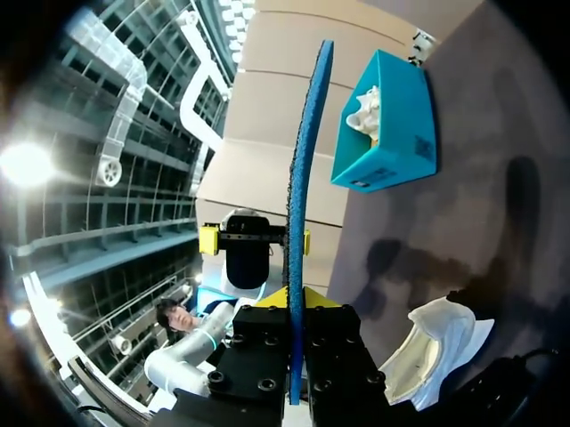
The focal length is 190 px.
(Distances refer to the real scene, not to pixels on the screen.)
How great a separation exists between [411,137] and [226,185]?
1578 millimetres

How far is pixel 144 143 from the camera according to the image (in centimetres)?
339.0

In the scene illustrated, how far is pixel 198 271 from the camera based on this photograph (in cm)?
622.9

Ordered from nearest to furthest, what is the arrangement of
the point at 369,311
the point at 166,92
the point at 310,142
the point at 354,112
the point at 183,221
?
the point at 310,142 → the point at 369,311 → the point at 354,112 → the point at 166,92 → the point at 183,221

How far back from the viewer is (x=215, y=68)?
3.678m

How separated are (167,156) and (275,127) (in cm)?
470.0

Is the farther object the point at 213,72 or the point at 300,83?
the point at 213,72

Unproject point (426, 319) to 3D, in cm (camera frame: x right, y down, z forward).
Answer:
(12.8, 10.1, 13.4)

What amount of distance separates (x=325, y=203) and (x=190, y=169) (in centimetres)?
582.1

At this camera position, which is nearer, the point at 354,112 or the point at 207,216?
the point at 354,112

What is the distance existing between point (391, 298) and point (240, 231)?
352mm

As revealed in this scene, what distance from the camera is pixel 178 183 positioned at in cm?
548.2

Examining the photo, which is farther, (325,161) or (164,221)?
(164,221)

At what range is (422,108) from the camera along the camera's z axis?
281mm

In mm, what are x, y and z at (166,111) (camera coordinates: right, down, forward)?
(-3633, -2996, 3646)

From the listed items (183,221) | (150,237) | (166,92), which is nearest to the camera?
(166,92)

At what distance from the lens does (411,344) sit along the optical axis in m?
0.170

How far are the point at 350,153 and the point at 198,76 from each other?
521.6 centimetres

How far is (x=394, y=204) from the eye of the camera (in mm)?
438

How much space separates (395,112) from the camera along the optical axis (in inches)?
10.81

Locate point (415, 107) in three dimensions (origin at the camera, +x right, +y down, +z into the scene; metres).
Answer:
(0.244, -0.231, 0.279)

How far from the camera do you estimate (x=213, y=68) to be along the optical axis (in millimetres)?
3619

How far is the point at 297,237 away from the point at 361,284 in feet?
1.738
